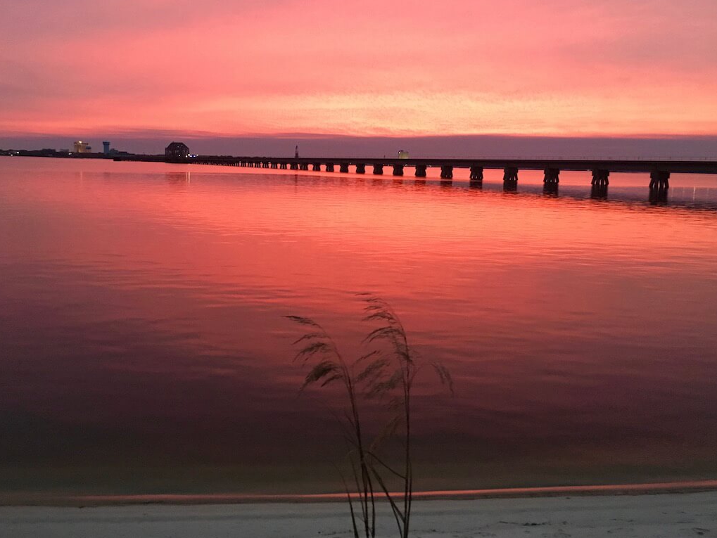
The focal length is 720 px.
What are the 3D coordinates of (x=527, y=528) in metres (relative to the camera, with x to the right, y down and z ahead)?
(1.63, 2.50, 7.02)

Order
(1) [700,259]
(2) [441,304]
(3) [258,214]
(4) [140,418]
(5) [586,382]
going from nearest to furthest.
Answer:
(4) [140,418] → (5) [586,382] → (2) [441,304] → (1) [700,259] → (3) [258,214]

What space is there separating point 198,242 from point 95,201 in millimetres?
35153

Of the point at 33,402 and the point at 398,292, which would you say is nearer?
the point at 33,402

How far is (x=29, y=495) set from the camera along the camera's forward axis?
334 inches

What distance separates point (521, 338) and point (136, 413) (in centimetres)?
940

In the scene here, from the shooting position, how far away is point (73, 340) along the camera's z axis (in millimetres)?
15778

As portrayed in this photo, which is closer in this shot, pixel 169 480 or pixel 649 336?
pixel 169 480

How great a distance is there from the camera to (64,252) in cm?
3126

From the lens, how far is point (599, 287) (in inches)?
981

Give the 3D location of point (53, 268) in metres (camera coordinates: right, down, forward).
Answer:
(-11.35, -0.03, 26.63)

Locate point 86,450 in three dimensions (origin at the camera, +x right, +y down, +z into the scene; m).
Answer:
(-3.72, 2.48, 9.86)

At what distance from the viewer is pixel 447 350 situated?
15702 millimetres

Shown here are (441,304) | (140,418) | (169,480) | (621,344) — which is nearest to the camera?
(169,480)

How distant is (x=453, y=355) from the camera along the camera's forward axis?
50.2ft

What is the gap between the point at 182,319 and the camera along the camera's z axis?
59.3 ft

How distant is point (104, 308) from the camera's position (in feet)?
62.8

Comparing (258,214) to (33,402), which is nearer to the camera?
(33,402)

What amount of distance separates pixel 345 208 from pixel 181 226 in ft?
78.0

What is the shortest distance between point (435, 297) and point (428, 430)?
11.5 meters

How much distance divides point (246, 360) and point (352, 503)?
271 inches

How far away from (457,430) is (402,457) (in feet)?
4.44

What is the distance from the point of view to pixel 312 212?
5863 centimetres
